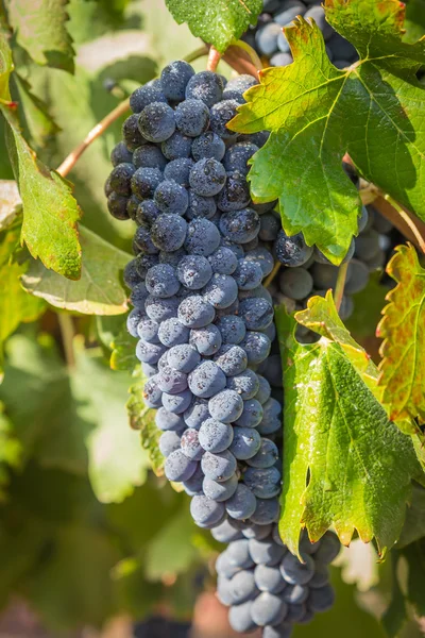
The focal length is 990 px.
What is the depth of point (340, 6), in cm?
33.1
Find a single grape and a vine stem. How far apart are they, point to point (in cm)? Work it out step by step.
Single grape: at (157, 121), depth ≈ 33.8 cm
Vine stem: at (109, 121), depth ≈ 39.1 cm
Offset in the image plane ≈ 2.4 cm
Depth offset = 39.1 - 33.8 = 5.3 cm
Straight-line distance = sqrt(offset in the image plane^2 + depth offset^2) = sqrt(2.4^2 + 5.3^2) = 5.8 cm
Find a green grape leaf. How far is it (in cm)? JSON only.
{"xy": [338, 437], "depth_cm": 35.0}
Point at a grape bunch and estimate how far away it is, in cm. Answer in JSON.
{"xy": [272, 578], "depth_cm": 38.0}
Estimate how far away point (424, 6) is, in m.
0.407
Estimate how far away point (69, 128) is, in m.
0.503
